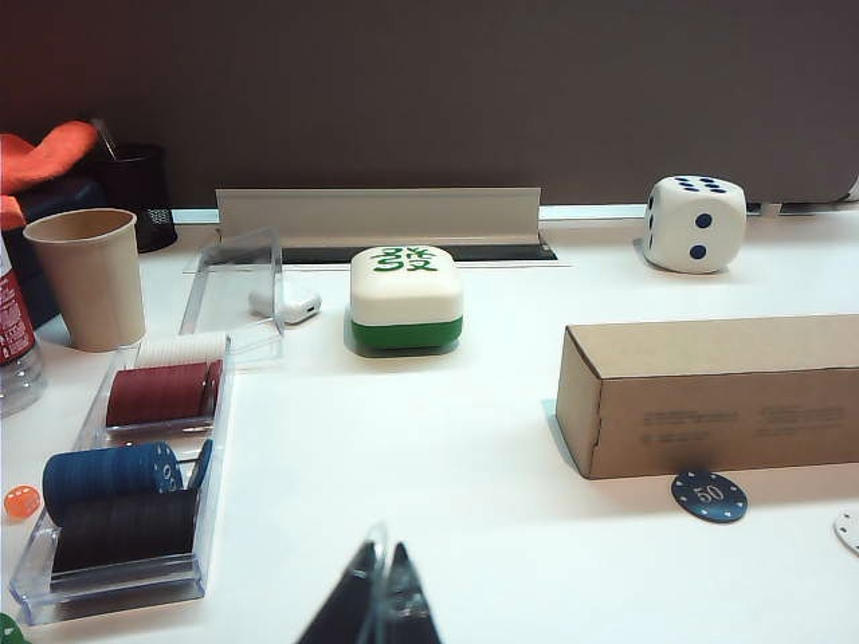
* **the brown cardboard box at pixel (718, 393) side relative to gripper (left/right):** right
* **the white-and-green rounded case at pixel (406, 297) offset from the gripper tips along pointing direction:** 332 millimeters
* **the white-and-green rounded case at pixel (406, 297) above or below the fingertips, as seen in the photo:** above
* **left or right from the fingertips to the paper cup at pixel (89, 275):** left
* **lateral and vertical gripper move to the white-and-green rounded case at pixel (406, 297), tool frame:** left: 19 millimeters and down: 118 millimeters
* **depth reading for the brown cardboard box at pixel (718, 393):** 330 millimeters
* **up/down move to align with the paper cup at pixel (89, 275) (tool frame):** down: 103 millimeters
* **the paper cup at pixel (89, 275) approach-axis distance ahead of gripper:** 333 millimeters
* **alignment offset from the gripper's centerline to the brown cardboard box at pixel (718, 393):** right: 157 millimeters and down: 113 millimeters
